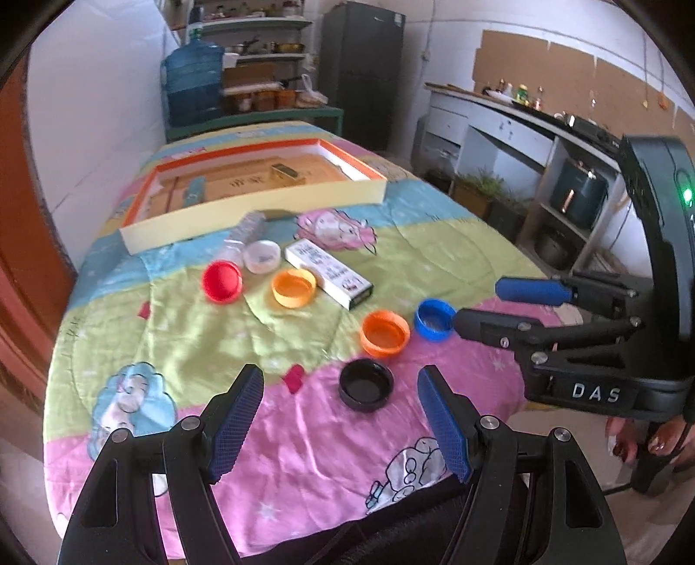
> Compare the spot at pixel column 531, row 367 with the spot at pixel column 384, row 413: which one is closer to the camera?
the spot at pixel column 531, row 367
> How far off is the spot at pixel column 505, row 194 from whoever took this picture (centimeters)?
120.4 centimeters
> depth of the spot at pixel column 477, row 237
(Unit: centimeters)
28.2 centimeters
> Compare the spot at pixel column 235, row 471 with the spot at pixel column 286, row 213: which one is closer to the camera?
the spot at pixel column 235, row 471
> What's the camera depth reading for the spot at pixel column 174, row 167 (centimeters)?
34.3 centimeters
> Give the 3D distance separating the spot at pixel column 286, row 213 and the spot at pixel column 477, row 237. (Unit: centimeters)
21.9 centimeters
